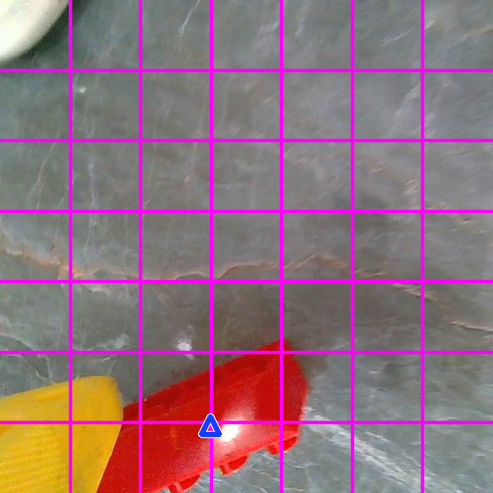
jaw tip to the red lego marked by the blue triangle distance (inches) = 1.4
